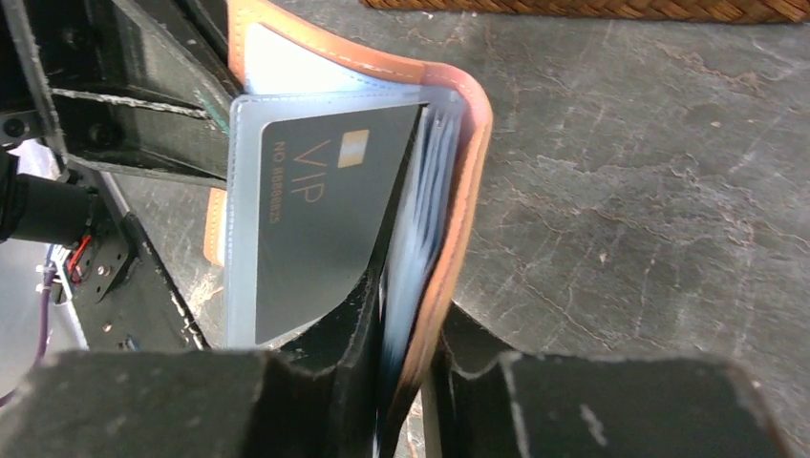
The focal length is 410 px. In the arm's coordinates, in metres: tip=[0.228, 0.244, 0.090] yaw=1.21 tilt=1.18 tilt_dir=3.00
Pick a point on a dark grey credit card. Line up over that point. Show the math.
Dark grey credit card: at (332, 155)
Spot straight below the gripper: (473, 294)
Offset right in the image ≈ 0.008 m (as if seen from straight overhead; perspective puts the point's pixel left of the landing spot)
Offset up in the image ≈ 0.026 m
Image right, in the arm's axes = (cos(yaw), sin(yaw)) = (cos(1.21), sin(1.21)) = (0.353, 0.936)
Image up, in the arm's axes = (-sin(yaw), cos(yaw)) = (-0.936, 0.353)
Move = offset right × image right + offset up × image up = 0.008 × (0.353, 0.936) + 0.026 × (-0.936, 0.353) = (-0.022, 0.017) m
Target = tip + move = (0.228, 0.244) + (-0.022, 0.017) = (0.206, 0.261) m
Distance to move = √((-0.022)² + 0.017²) = 0.028 m
Lined up before moving (within 0.02 m)? 0.028 ≥ 0.02, so no
